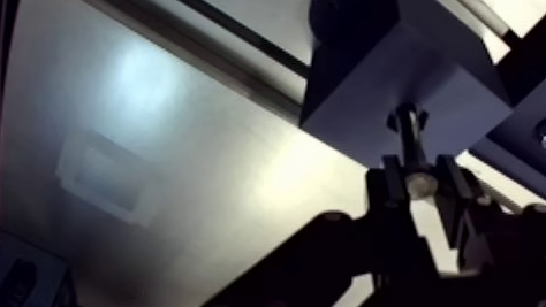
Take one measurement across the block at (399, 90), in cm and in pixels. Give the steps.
Actual size ≈ 11.1 cm
Endpoints: (309, 16), (469, 147)
Apparent size = √((469 − 309)² + (147 − 16)²) = 207 px
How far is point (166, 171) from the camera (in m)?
0.322
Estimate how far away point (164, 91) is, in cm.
27.2
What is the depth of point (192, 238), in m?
0.380
